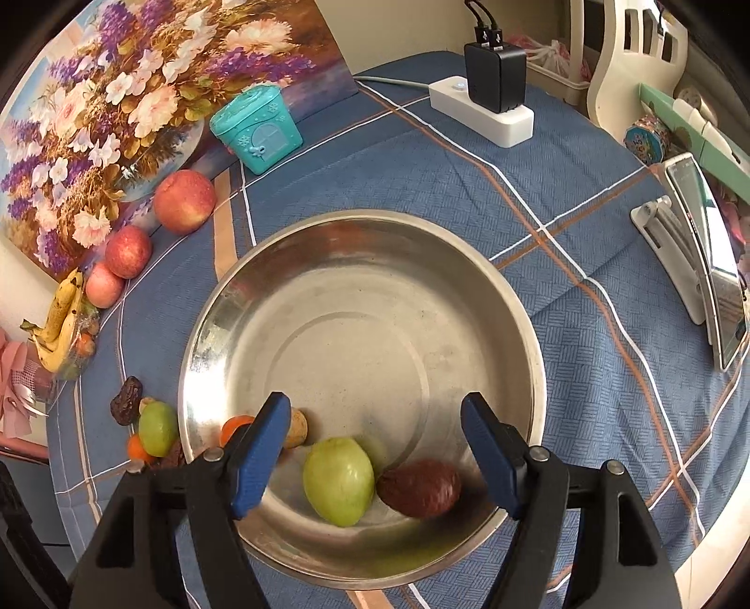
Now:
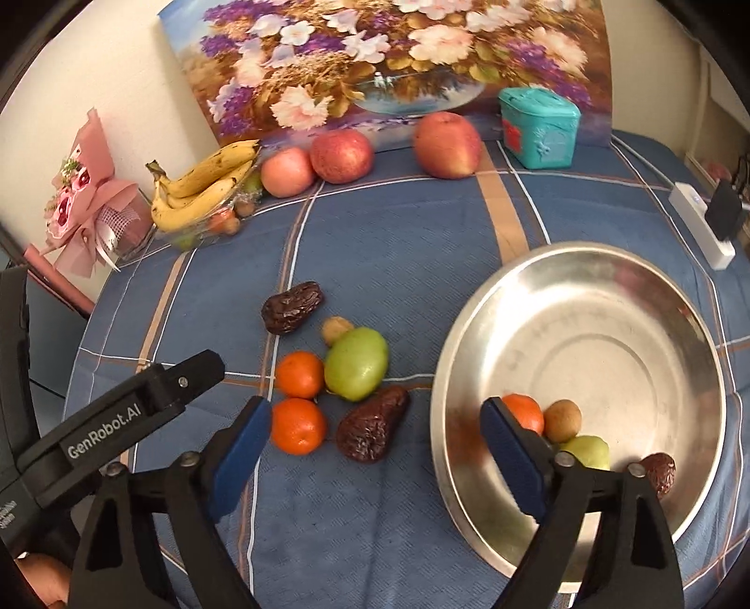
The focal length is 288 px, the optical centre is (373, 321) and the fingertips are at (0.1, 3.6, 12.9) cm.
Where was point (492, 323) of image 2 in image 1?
[215, 360]
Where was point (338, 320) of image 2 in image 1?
[144, 401]
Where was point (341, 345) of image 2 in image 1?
[142, 421]
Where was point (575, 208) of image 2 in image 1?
[292, 192]
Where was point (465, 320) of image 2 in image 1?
[186, 372]
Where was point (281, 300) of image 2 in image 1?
[116, 401]
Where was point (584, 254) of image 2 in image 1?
[269, 250]
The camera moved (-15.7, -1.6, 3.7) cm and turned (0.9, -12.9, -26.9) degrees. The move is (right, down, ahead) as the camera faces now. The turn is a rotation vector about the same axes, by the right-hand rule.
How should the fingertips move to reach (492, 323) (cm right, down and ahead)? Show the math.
In image 1: (215, 360)
Lens distortion: too large to triangulate
Depth by eye ≈ 18.0 cm
Right of the camera ≈ 7.9 cm
Down from the camera ≈ 0.1 cm
Offset = (right, down, depth) − fingertips = (7.9, 0.1, 18.0) − (0.1, 3.6, 12.9) = (7.8, -3.5, 5.1) cm
Would the fingertips close on that exact spot? no
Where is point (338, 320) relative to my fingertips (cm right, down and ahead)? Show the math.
In image 1: (144, 401)
Lens distortion: too large to triangulate
Depth by eye ≈ 21.2 cm
Right of the camera = (x − centre x) × depth ÷ focal length = (338 − 373) × 21.2 ÷ 288 = -2.6 cm
Down from the camera = (y − centre y) × depth ÷ focal length = (320 − 321) × 21.2 ÷ 288 = -0.1 cm
Offset = (right, down, depth) − fingertips = (-2.6, -0.1, 21.2) − (0.1, 3.6, 12.9) = (-2.7, -3.7, 8.3) cm
Would the fingertips close on that exact spot? no
